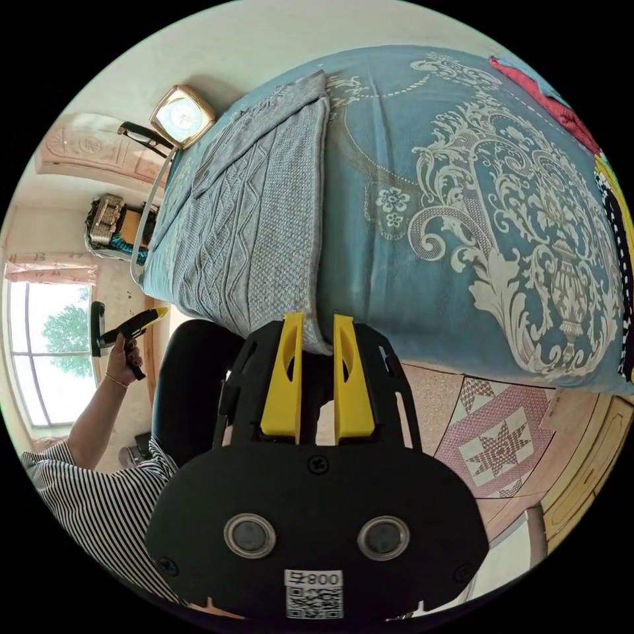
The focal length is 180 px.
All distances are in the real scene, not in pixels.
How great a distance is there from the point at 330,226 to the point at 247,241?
0.148 metres

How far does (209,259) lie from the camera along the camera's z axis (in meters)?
0.333

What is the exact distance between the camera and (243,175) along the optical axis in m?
0.315

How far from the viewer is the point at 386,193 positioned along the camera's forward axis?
0.180m

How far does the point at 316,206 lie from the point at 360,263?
0.099 m

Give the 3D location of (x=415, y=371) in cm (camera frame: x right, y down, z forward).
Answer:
(36.2, 19.3, 63.1)

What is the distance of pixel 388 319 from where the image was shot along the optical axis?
0.579 ft

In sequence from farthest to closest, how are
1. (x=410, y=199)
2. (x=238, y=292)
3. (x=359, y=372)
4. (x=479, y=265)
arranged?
1. (x=238, y=292)
2. (x=410, y=199)
3. (x=479, y=265)
4. (x=359, y=372)

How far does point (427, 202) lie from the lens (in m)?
0.158

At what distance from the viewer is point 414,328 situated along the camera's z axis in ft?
0.543

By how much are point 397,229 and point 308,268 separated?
0.354 feet

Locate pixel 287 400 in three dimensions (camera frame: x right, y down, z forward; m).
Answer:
(-0.013, 0.031, 0.067)

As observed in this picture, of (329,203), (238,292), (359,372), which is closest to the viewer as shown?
(359,372)

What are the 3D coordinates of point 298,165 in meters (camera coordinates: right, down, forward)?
(-0.035, -0.250, 0.235)

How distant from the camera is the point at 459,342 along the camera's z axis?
14.5 cm

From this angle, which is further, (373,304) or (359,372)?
(373,304)

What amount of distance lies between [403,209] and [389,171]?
0.065 metres

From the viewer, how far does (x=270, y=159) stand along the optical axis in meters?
0.274

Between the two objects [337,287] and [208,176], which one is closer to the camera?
[337,287]

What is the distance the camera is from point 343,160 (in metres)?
0.209

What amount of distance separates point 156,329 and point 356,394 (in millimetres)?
3377

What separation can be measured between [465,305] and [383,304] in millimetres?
82

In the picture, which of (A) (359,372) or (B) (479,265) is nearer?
(A) (359,372)
